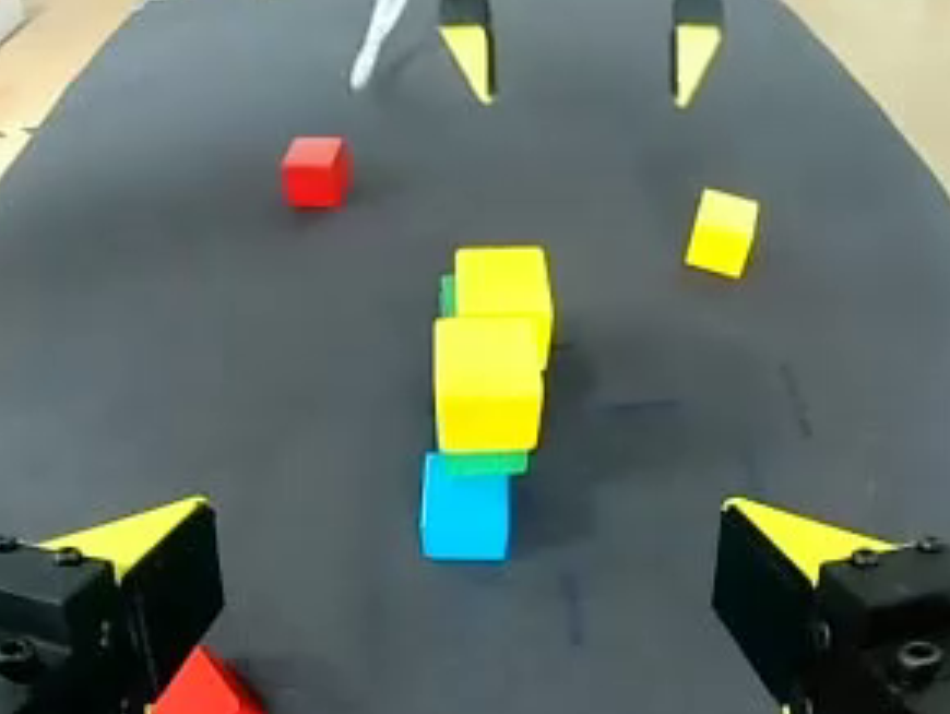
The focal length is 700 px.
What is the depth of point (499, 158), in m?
0.425
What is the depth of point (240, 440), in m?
0.278
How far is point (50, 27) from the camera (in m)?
2.530
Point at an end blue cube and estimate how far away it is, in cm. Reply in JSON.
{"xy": [460, 506], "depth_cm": 22.9}
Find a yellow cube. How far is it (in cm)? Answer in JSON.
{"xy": [489, 375], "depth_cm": 19.4}
